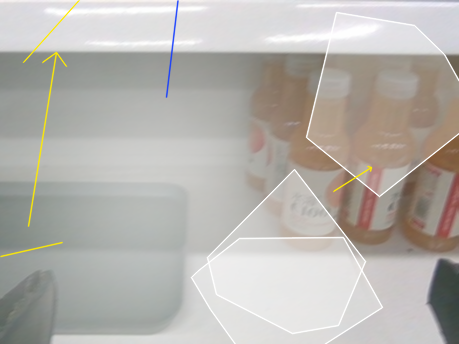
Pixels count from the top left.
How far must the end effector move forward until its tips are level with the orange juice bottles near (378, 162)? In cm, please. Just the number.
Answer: 36.2
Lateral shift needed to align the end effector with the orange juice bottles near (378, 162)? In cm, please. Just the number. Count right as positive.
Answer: +17.2
